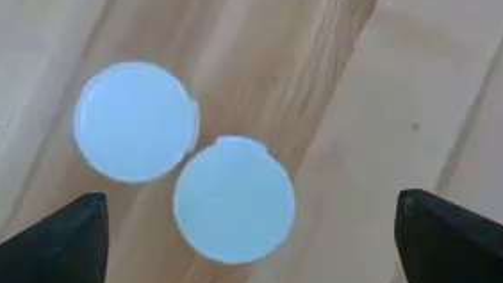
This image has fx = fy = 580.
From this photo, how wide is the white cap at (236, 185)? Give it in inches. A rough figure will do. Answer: My estimate is 1 inch.
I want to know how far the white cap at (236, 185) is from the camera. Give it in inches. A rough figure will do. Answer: Close to 5 inches.
